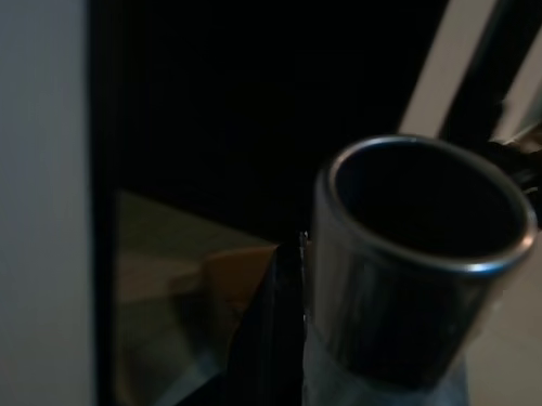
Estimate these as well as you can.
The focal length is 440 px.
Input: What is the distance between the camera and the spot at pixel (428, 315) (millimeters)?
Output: 93 mm.
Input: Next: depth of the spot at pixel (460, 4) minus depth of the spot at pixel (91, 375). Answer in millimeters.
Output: 267 mm.
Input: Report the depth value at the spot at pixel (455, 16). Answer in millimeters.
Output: 940 mm.
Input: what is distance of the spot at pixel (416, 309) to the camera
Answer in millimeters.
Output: 94 mm.
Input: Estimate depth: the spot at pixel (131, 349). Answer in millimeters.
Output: 891 mm.
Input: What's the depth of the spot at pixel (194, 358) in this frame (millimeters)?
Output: 894 mm.
